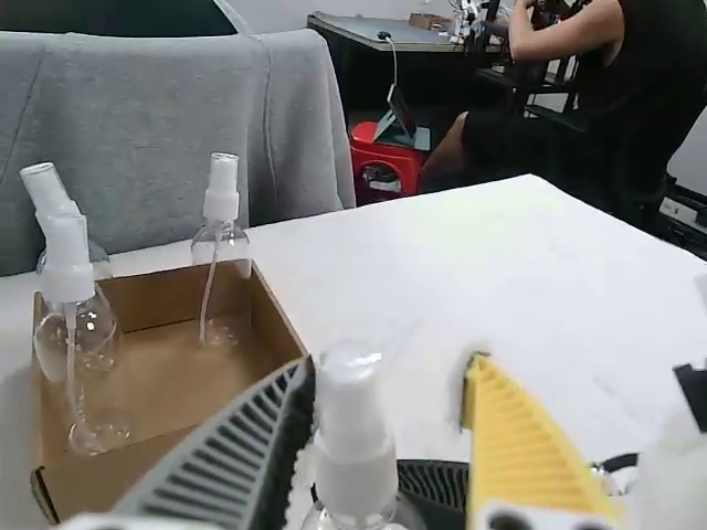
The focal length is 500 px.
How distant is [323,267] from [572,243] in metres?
0.34

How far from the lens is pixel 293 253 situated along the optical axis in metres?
0.60

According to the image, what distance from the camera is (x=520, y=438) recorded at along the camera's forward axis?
0.300 feet

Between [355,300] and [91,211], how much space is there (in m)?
0.30

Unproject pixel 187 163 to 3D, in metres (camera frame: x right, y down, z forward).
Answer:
(-0.192, -0.117, 0.569)

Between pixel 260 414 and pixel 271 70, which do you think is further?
pixel 271 70

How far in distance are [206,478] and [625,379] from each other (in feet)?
1.55

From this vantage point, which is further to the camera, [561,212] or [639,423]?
[561,212]

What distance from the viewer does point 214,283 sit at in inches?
17.66

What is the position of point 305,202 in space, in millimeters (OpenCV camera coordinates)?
(-71, -89, 697)

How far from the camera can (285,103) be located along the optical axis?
619 mm

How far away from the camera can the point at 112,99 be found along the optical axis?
49.6 centimetres

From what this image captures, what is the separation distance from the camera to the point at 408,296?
0.55 metres

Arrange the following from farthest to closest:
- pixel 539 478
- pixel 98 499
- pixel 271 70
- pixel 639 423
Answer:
pixel 271 70 > pixel 639 423 > pixel 98 499 > pixel 539 478

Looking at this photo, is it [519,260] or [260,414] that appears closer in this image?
[260,414]

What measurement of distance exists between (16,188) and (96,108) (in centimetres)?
11.7

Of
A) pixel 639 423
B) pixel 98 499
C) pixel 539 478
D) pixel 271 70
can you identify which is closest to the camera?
pixel 539 478

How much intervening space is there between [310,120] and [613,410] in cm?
47.3

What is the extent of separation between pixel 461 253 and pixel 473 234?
54 mm

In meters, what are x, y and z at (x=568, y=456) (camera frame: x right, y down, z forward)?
(0.036, 0.033, 0.086)

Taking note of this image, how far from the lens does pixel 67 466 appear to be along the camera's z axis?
288 mm

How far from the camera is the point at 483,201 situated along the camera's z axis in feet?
2.44

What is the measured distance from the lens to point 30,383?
1.324 ft
